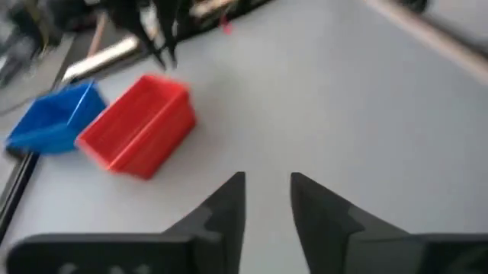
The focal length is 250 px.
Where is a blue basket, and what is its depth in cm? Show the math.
Position in the image: (52, 118)
Edge pixels: (33, 151), (88, 80)
Apparent size = sqrt((88 - 33)**2 + (151 - 80)**2) = 90 px
Physical size ~ 16.9 cm
Distance from the camera = focal length * physical size / apparent size = 250 * 16.9 / 90 = 46.9 cm
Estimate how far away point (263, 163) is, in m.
0.314
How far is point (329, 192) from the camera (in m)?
0.084
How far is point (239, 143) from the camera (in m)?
0.346
